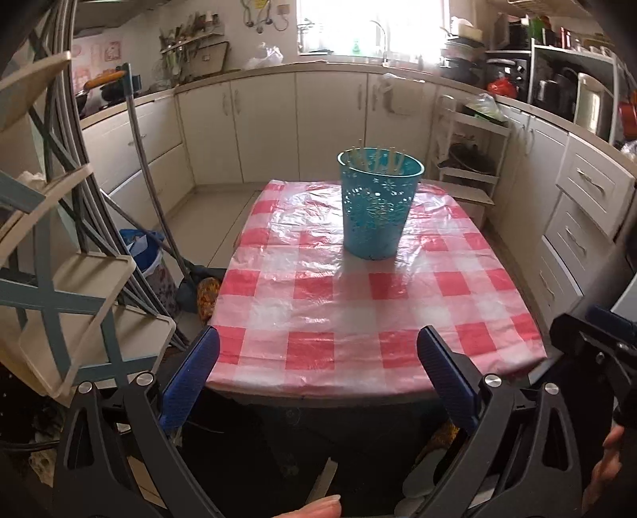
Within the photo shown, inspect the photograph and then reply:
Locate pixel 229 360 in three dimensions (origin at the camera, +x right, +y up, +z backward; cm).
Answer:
(-10.5, -12.1, -26.4)

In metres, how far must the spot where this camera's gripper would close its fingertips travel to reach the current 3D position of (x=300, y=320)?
0.19

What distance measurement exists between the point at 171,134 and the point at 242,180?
566 millimetres

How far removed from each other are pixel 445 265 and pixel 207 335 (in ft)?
1.33

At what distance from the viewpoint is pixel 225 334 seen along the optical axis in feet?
0.97

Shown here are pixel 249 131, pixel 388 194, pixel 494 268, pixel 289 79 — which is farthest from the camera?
pixel 249 131

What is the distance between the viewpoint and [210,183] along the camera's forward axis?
58.66 inches

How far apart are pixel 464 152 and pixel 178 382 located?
4.652ft

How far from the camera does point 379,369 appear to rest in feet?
0.85

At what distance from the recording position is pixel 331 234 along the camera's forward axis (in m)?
0.46

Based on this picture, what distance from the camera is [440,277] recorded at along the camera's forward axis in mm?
374

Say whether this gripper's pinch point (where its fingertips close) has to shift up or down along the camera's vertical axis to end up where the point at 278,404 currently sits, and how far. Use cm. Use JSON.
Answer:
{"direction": "down", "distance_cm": 14.1}

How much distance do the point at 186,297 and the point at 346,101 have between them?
3.856 feet

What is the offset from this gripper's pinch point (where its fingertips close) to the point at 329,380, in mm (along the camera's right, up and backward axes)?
(13, -100, -118)

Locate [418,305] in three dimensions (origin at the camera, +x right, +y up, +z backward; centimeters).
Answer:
(14.8, -6.8, -33.2)

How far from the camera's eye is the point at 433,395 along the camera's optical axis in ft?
0.79

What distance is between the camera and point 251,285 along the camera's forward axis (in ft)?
1.19

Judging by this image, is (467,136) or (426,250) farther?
(467,136)

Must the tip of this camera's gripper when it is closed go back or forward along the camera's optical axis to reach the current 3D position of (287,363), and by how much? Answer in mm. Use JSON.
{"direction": "forward", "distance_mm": 136}

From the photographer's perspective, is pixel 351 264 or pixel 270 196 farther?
pixel 270 196

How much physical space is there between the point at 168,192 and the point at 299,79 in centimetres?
97.5

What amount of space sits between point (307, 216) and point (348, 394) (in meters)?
0.36

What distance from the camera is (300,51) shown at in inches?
50.56

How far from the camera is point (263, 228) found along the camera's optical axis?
47.2 centimetres

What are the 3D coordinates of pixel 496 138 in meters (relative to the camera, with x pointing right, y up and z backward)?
(0.962, 0.646, -0.933)

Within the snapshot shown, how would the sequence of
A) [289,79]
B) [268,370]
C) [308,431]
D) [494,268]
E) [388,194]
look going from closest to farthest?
[268,370]
[388,194]
[494,268]
[308,431]
[289,79]

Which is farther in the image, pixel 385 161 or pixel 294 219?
pixel 294 219
